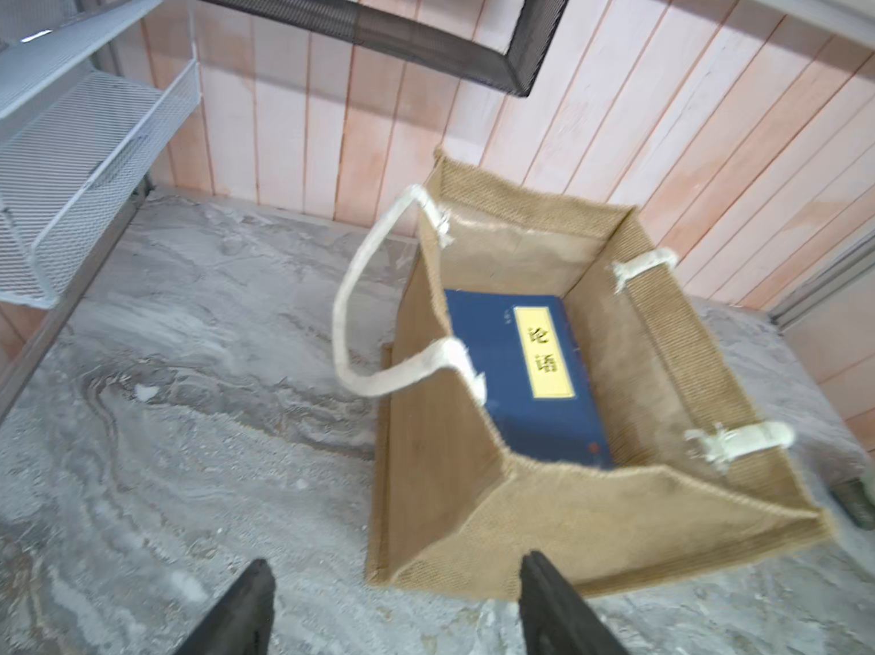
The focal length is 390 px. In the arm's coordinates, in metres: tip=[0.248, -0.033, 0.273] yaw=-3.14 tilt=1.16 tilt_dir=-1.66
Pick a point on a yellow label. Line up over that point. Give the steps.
Yellow label: pixel (551, 383)
Spot straight below the gripper: (322, 649)
Offset right in the image ≈ 0.152 m
Offset up in the image ≈ 0.156 m
Image right, in the arm's axes = (cos(yaw), sin(yaw)) = (cos(-3.14), sin(-3.14)) = (-1.000, -0.002)
Image up, in the arm's axes = (-sin(yaw), cos(yaw)) = (0.002, -1.000)
Move = offset right * image right + offset up * image up = 0.152 * (-1.000, -0.002) + 0.156 * (0.002, -1.000) = (-0.152, -0.156) m
New position = tip + move = (0.248, -0.033) + (-0.152, -0.156) = (0.096, -0.189) m
Length of the move = sqrt((-0.152)^2 + (-0.156)^2) = 0.218 m
Lined up to begin with (within 0.02 m)? 0.218 >= 0.02, so no
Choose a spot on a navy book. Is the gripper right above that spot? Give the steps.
Navy book: pixel (512, 330)
Spot straight below the gripper: (322, 649)
Offset right in the image ≈ 0.129 m
Offset up in the image ≈ 0.205 m
Image right, in the arm's axes = (cos(yaw), sin(yaw)) = (cos(-3.14), sin(-3.14)) = (-1.000, -0.002)
Image up, in the arm's axes = (-sin(yaw), cos(yaw)) = (0.002, -1.000)
Move = offset right * image right + offset up * image up = 0.129 * (-1.000, -0.002) + 0.205 * (0.002, -1.000) = (-0.129, -0.205) m
New position = tip + move = (0.248, -0.033) + (-0.129, -0.205) = (0.119, -0.238) m
Length of the move = sqrt((-0.129)^2 + (-0.205)^2) = 0.242 m
Lined up (within 0.02 m)? 0.242 >= 0.02, so no
